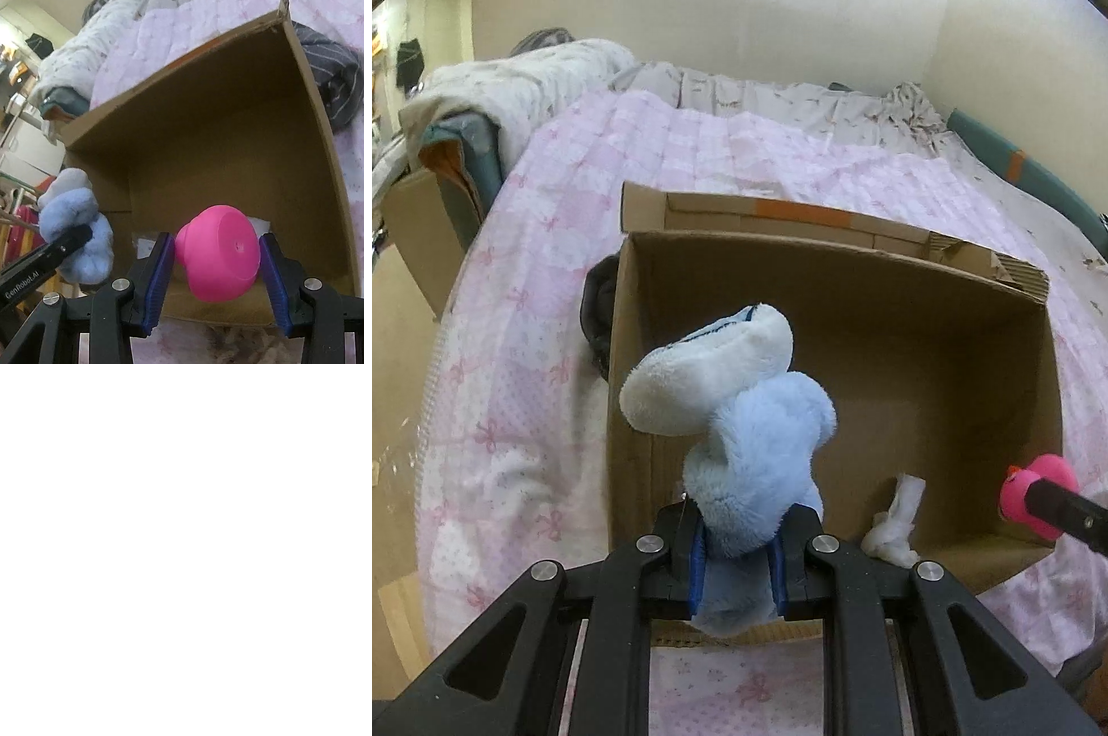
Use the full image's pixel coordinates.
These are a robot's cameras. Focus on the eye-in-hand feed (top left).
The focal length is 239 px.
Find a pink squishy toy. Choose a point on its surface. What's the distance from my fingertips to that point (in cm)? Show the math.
Where the fingertips would meet: pixel (219, 245), depth ≈ 12.9 cm
Pink squishy toy: pixel (220, 256), depth ≈ 9.3 cm
Forward = object depth − fingertip depth = 9.3 − 12.9 = -3.6 cm
Right of the fingertips ≈ 0.0 cm
Down from the fingertips ≈ -0.6 cm
Distance = √(forward² + right² + down²) = √((-3.6)² + 0.0² + (-0.6)²) = 3.6 cm
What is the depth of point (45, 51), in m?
2.21
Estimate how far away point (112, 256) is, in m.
0.21
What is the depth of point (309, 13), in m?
0.33
